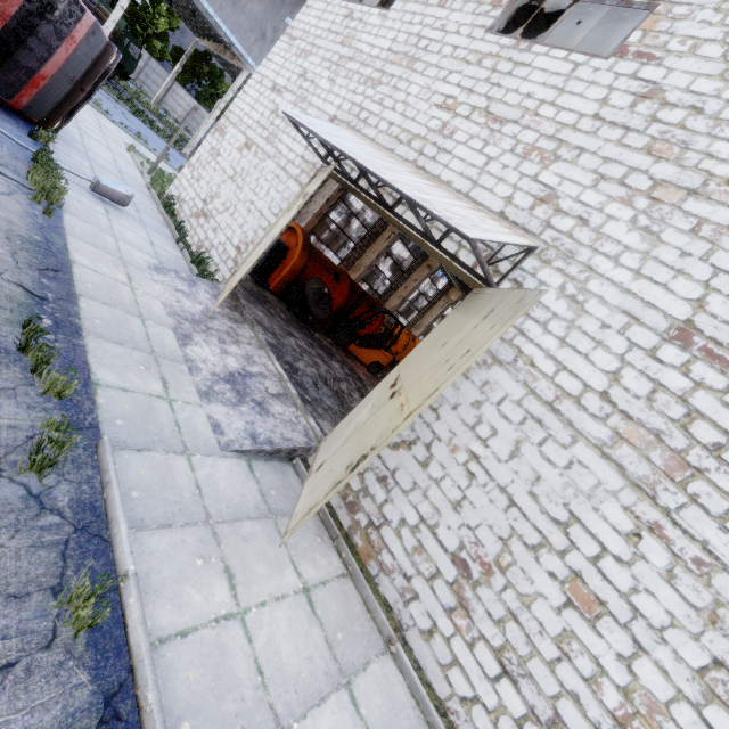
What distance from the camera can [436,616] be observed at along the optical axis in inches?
196

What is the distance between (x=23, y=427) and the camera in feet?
11.2

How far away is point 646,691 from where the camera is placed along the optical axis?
3797mm

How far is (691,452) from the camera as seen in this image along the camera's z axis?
414cm

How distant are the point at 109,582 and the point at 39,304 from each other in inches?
154

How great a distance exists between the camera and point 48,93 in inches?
350

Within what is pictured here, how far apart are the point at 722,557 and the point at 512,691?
9.15ft

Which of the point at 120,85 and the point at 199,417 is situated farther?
the point at 120,85

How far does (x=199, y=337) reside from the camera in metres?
7.12

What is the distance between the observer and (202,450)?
4945 millimetres

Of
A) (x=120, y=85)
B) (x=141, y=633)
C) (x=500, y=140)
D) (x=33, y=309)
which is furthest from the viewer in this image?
(x=120, y=85)

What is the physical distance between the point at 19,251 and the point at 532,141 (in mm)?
8235

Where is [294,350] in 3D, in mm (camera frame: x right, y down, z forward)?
(-1877, -381, 9766)

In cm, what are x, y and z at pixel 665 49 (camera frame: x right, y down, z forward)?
(460, -481, 556)

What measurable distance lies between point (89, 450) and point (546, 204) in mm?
7005

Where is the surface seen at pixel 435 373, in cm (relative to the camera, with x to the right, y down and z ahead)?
(82, 10, 420)

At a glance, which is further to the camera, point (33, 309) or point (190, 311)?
point (190, 311)

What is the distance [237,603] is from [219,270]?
28.2 feet

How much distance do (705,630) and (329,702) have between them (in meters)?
3.87

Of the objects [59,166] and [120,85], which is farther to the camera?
[120,85]

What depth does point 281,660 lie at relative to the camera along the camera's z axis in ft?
11.7

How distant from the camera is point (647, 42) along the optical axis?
5738 millimetres

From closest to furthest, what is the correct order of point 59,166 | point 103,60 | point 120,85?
1. point 59,166
2. point 103,60
3. point 120,85
